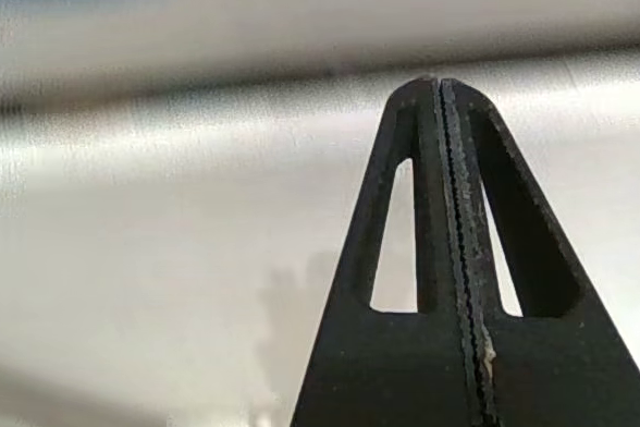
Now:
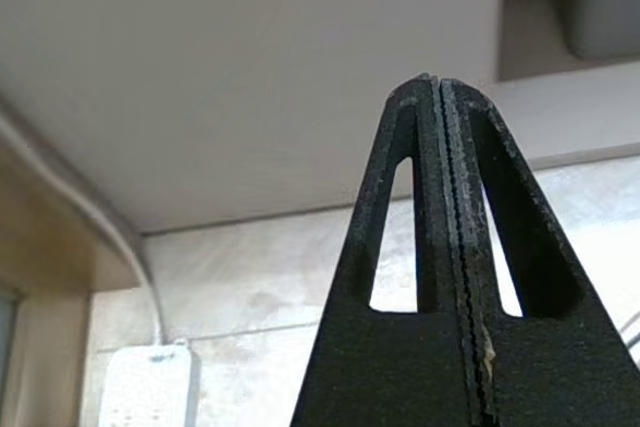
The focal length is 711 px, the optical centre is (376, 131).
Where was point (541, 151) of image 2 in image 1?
out of view
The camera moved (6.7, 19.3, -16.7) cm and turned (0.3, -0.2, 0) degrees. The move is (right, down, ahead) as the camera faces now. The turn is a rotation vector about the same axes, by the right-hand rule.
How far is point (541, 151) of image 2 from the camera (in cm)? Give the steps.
Same point in image 1: out of view, so can't triangulate
Estimated depth ≈ 80.4 cm
